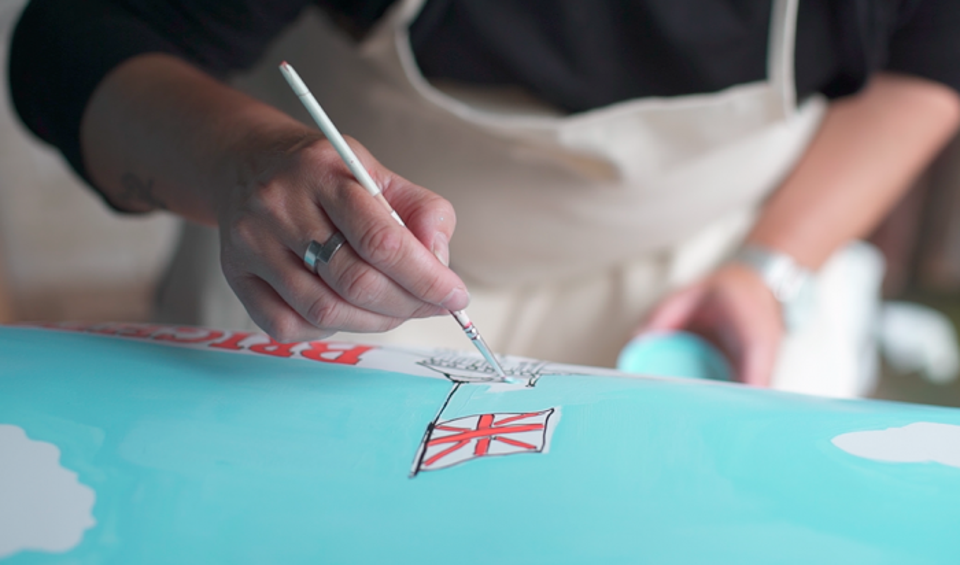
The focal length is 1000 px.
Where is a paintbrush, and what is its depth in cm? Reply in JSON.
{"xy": [376, 195], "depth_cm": 41.0}
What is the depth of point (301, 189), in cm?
41.5
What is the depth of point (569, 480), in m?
0.377
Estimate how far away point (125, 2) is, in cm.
55.1
